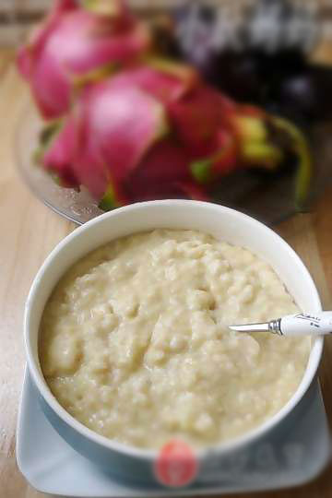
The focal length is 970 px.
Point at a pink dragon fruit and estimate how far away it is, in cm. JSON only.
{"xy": [160, 137], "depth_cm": 54.4}
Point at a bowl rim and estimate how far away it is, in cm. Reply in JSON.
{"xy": [142, 451], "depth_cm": 37.3}
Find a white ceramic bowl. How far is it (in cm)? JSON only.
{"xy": [140, 222], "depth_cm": 45.4}
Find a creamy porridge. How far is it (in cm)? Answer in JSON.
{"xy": [169, 340], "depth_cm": 40.8}
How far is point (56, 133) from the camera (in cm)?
56.5
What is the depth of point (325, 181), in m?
0.543
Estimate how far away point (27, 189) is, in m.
0.551
